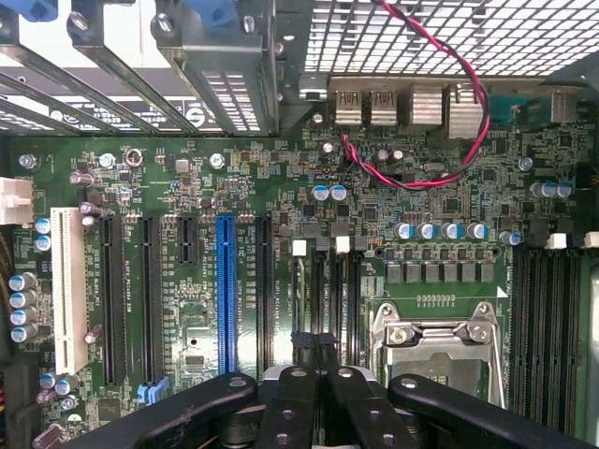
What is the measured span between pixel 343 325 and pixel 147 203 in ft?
0.418

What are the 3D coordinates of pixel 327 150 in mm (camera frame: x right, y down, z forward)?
(15, -41, 192)

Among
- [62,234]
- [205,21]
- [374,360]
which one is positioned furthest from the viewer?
[374,360]

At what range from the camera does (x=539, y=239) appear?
0.190 meters

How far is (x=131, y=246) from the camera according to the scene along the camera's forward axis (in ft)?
0.662

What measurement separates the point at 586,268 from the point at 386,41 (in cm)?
18.3

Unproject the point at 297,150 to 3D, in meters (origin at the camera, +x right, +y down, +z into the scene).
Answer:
(-0.001, -0.043, 0.203)

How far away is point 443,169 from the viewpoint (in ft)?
0.677

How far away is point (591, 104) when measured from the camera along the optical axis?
20.8 centimetres

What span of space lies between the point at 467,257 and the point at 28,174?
24.8 cm

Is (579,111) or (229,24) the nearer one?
(229,24)

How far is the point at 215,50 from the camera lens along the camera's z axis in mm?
92

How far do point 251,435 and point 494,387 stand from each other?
175 mm

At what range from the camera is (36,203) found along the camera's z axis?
0.652ft

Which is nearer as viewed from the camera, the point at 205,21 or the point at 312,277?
the point at 205,21

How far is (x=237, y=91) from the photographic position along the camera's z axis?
0.405 feet

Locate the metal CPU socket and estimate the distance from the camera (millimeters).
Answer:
(434,341), 203 millimeters

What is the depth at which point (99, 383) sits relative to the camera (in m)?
0.205
